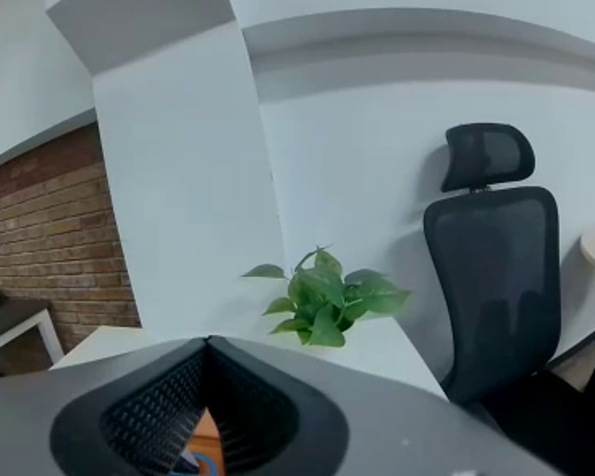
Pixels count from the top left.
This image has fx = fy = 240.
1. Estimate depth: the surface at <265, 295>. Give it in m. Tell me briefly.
The range from the camera to the surface at <265, 295> is 0.568 meters.
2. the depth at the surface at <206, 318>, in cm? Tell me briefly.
The surface at <206, 318> sits 57.1 centimeters from the camera.
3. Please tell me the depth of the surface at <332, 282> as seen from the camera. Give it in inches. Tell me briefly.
The surface at <332, 282> has a depth from the camera of 14.9 inches.
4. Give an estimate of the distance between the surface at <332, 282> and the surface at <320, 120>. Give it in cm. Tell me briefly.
Between the surface at <332, 282> and the surface at <320, 120>, the distance is 48.8 centimeters.
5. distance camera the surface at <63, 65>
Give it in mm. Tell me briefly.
From where the picture was taken, the surface at <63, 65> is about 400 millimeters away.
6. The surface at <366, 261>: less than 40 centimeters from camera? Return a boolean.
False
